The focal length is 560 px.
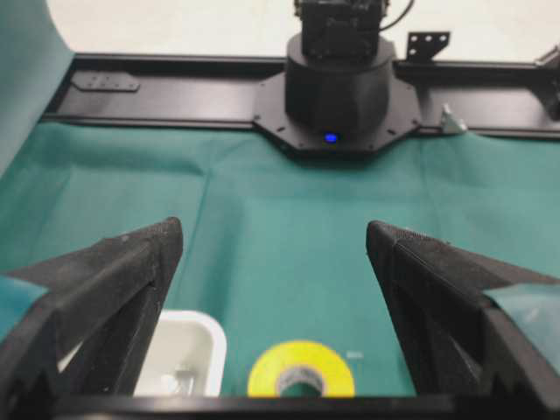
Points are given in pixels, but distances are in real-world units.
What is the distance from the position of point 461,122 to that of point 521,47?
0.982 meters

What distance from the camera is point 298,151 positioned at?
0.630 m

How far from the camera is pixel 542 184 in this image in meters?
0.594

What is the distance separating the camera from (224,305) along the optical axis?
1.576 feet

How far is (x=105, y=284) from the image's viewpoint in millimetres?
103

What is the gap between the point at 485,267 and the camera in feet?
0.374

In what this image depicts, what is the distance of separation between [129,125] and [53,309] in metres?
0.635

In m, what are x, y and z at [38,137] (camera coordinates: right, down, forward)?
(-0.286, -0.084, 0.684)

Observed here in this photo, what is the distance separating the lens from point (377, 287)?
488 mm

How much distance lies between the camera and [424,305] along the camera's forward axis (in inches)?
4.93

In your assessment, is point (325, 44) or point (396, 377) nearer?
point (396, 377)

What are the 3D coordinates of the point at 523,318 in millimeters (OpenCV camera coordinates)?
(42, 18, 91)

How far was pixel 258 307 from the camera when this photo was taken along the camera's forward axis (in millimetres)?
477

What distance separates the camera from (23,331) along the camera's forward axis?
88 millimetres

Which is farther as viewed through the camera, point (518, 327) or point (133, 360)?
point (133, 360)

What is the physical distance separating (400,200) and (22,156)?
443 mm

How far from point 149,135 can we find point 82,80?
0.206m

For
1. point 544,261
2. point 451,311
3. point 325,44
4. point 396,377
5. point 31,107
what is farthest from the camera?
point 31,107

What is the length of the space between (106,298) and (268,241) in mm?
434

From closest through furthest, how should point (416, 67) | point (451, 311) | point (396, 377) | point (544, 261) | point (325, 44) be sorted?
point (451, 311)
point (396, 377)
point (544, 261)
point (325, 44)
point (416, 67)

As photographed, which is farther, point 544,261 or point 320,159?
point 320,159

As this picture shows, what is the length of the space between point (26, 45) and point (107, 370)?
2.374 ft

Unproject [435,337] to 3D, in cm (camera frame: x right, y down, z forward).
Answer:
(3.9, 3.1, 13.1)
